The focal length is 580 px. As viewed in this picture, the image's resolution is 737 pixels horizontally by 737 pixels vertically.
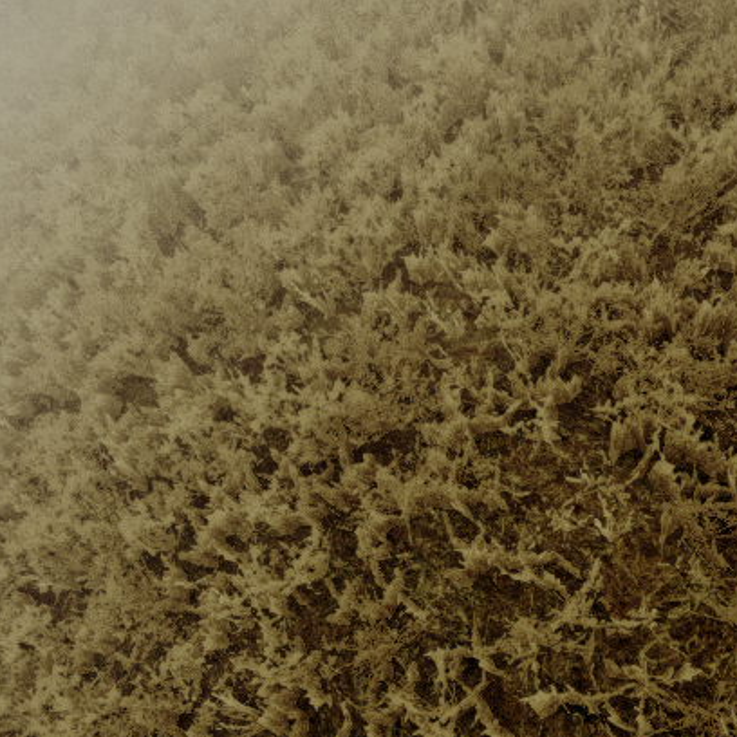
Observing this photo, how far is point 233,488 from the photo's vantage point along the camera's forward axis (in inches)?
176

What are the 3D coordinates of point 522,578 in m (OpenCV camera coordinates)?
(0.84, 1.18, 3.31)

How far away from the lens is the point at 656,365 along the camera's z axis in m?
3.33

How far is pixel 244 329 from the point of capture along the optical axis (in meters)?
5.00

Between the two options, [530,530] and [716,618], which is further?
[530,530]

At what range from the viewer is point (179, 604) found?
4089 millimetres

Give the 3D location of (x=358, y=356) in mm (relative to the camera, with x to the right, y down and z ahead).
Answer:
(-101, -80, 4457)

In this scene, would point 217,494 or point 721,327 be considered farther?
point 217,494

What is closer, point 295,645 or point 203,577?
point 295,645

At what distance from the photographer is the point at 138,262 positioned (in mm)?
6088

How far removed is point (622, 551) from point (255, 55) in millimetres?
6956

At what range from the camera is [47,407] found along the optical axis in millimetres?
5796

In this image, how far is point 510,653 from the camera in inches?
128

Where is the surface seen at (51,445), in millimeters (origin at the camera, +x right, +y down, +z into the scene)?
(-2993, 729, 5092)

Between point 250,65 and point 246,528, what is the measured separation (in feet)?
19.7

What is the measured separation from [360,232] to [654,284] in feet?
6.96

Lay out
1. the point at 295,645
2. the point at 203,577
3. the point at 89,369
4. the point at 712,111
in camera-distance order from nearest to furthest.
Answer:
the point at 295,645
the point at 203,577
the point at 712,111
the point at 89,369

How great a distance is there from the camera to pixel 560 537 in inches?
144

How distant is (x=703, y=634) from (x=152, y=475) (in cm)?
384

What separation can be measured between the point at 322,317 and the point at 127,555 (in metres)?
2.55

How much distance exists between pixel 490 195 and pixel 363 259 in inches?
43.0

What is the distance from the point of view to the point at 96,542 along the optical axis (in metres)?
4.15

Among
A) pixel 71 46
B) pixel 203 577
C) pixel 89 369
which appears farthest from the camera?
pixel 71 46
